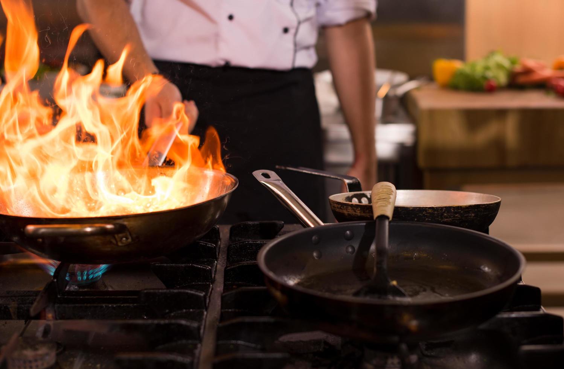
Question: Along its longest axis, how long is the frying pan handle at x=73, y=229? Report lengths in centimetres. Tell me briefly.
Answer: Maybe 11.6 centimeters.

